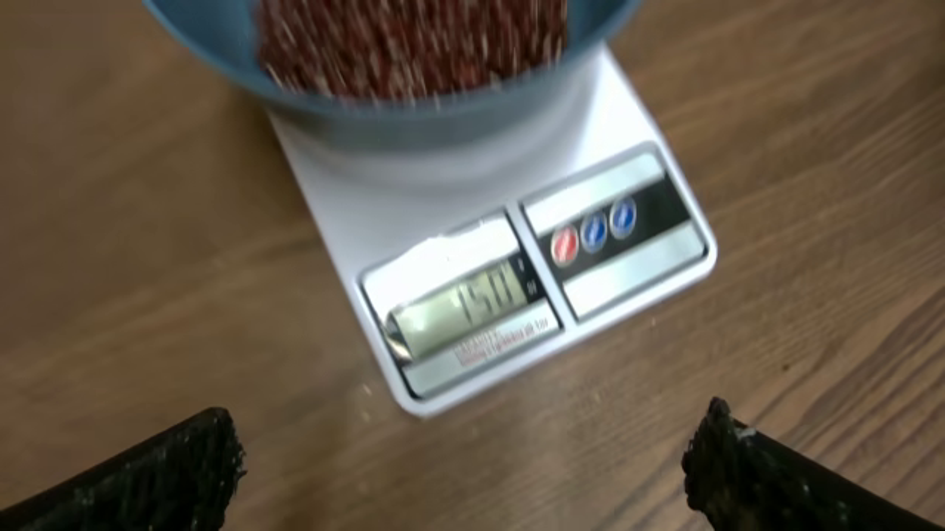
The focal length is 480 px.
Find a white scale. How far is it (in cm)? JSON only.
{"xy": [513, 236], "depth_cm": 20.1}
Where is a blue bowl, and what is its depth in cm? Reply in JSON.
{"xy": [211, 24], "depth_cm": 16.6}
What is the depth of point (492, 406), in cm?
20.2
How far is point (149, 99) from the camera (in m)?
0.23
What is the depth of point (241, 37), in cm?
18.3
